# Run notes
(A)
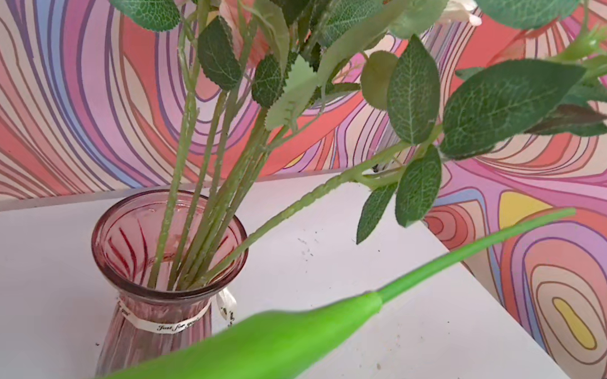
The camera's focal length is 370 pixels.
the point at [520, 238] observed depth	26.4 inches
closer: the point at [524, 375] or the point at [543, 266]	the point at [524, 375]
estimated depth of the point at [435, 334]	21.9 inches
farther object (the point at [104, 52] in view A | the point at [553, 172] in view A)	the point at [553, 172] in view A
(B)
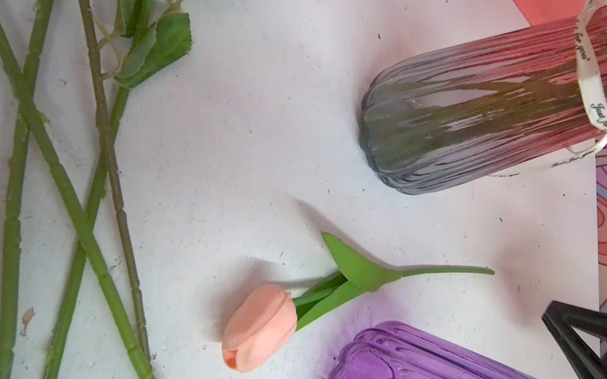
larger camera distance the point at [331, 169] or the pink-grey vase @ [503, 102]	the point at [331, 169]
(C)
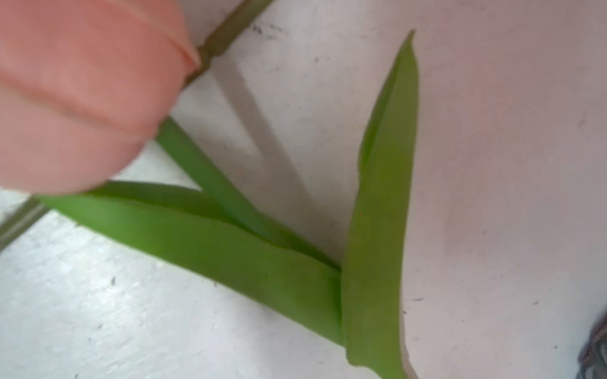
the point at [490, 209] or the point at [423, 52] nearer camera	the point at [423, 52]
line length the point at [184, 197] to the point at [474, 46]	3.2 inches
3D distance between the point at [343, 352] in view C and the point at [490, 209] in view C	2.7 inches
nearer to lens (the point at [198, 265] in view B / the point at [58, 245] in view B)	the point at [58, 245] in view B
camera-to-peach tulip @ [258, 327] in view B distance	8.0 inches
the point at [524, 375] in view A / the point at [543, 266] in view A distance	7.8 inches
